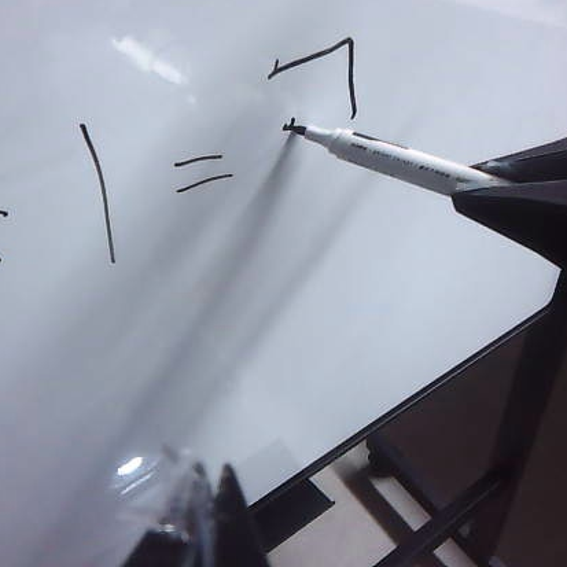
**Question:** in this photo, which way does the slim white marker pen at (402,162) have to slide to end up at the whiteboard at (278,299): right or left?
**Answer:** left

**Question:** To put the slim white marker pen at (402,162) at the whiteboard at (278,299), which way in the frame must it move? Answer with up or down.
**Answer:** down

